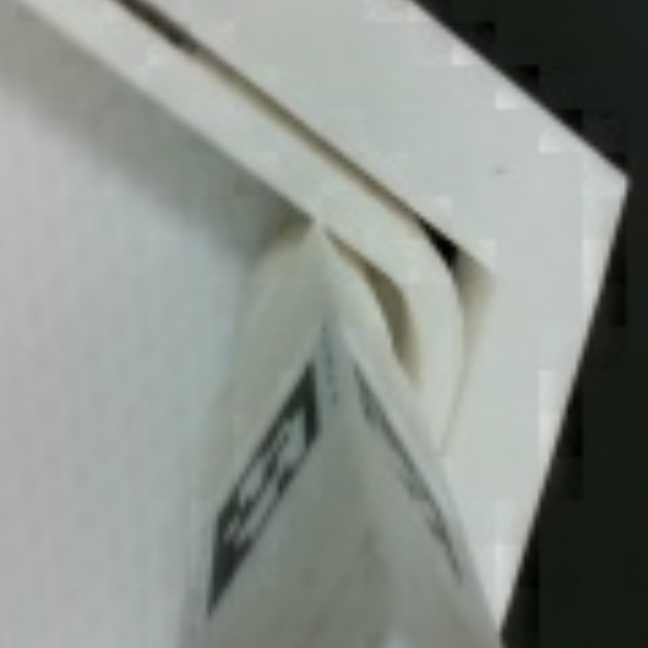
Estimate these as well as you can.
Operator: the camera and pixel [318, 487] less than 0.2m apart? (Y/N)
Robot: Y
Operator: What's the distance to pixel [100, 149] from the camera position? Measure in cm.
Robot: 18.5cm
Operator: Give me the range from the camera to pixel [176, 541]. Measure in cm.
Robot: 19.8cm
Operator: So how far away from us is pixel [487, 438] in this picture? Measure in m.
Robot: 0.174m
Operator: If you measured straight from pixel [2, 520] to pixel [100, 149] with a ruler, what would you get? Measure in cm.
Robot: 5.3cm
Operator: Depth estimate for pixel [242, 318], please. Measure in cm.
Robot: 18.8cm
